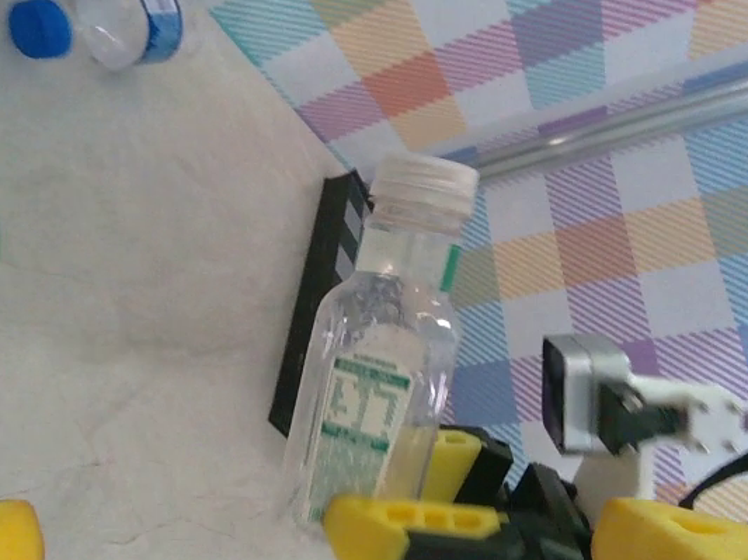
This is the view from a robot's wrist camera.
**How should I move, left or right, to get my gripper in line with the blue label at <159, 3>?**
left

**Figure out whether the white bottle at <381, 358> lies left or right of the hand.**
right

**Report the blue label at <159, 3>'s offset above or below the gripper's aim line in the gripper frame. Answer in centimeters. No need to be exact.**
up by 10 centimeters

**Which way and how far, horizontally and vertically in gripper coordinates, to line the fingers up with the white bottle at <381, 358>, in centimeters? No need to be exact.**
right by 2 centimeters, down by 3 centimeters

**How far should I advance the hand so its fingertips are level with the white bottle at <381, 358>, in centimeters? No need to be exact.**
11 centimeters

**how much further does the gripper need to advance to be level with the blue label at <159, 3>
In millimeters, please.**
346 millimeters

